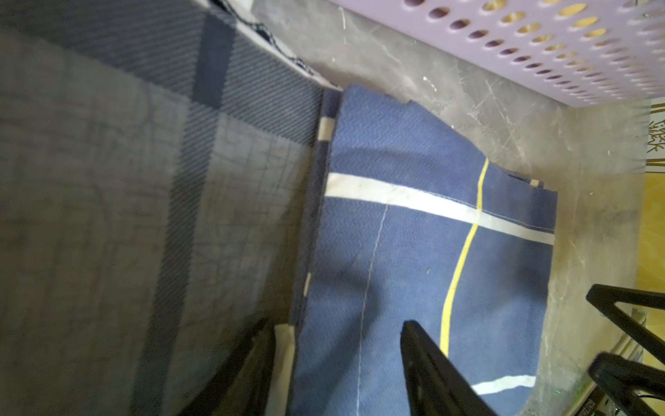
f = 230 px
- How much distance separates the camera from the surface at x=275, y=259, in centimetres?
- approximately 8.4 centimetres
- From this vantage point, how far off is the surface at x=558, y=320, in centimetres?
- approximately 24.6 centimetres
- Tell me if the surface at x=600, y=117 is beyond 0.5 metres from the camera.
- nope
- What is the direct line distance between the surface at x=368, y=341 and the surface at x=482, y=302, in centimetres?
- approximately 10.0 centimetres
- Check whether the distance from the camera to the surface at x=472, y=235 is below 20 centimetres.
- yep
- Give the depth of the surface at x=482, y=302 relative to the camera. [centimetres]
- approximately 15.5 centimetres
